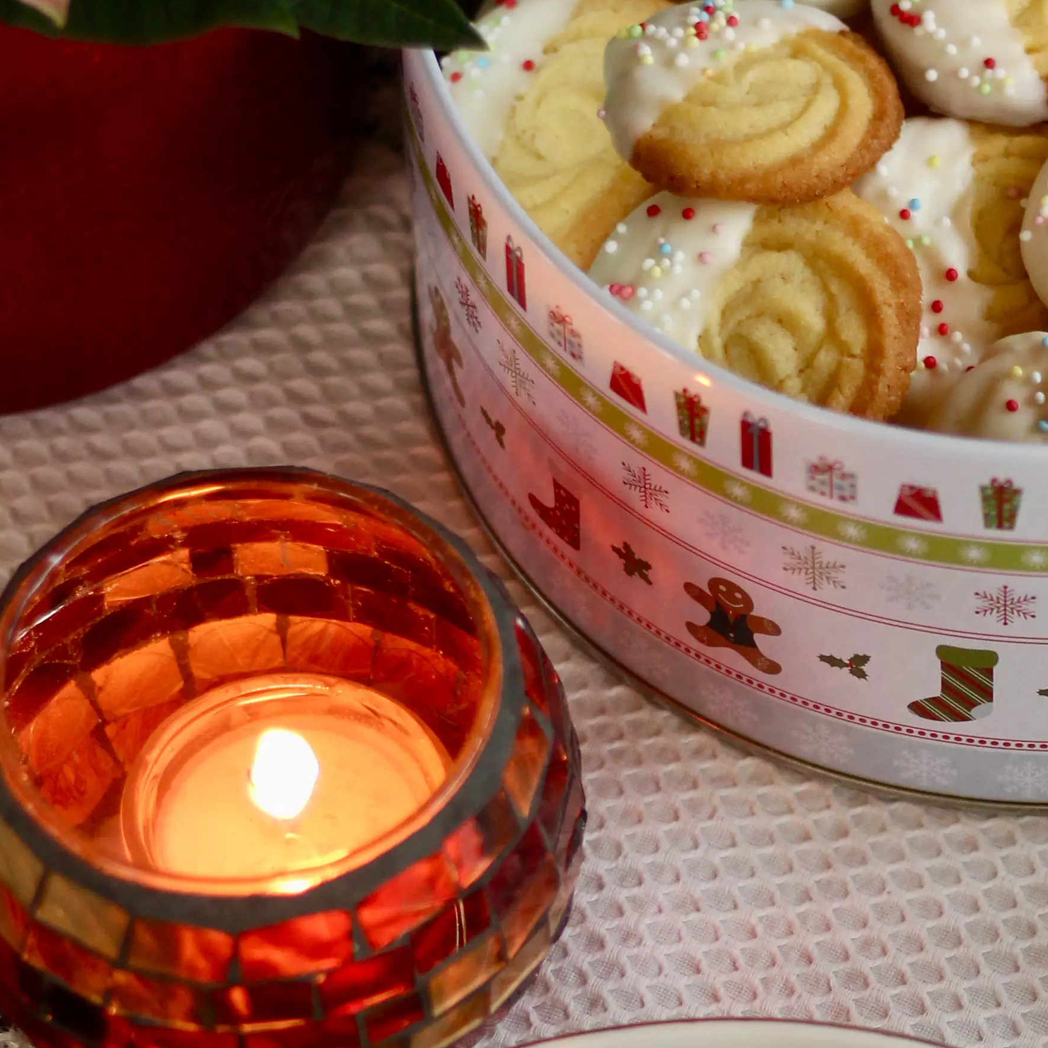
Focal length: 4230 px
Q: I'd like the distance from the camera to the red mosaic candle holder. In m, please.
A: 0.519 metres.
Q: i need the depth for the christmas cookie tin
In m, please.
A: 0.530 metres.
Q: Give the depth of the lit tealight candle relative to the camera. In m, please.
A: 0.551 metres.
Q: Tell me how far it is between the spot at (x=101, y=1012) and the christmas cookie tin at pixel (x=1047, y=533). In m, please.
A: 0.132 metres.
Q: Give me the range from the camera to the spot at (x=1032, y=670). In m, please.
A: 0.555 metres.
Q: What distance is the spot at (x=321, y=610) from the camera at, in m?
A: 0.569 metres.
Q: How far is the spot at (x=627, y=869) from me, looking through this camera, in m?
A: 0.587 metres.
Q: the camera and the spot at (x=101, y=1012) less than 0.9 metres apart?
A: Yes.
